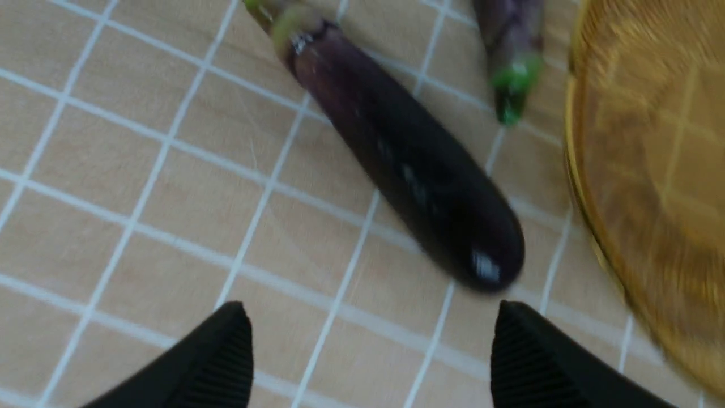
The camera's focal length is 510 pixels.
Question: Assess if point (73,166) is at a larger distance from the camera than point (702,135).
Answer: no

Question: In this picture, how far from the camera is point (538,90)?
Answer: 0.259 m

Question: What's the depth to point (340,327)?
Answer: 0.222 m

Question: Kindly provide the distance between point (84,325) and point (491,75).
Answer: 0.208 m

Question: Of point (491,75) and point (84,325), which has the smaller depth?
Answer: point (84,325)

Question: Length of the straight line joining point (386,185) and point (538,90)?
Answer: 0.103 m

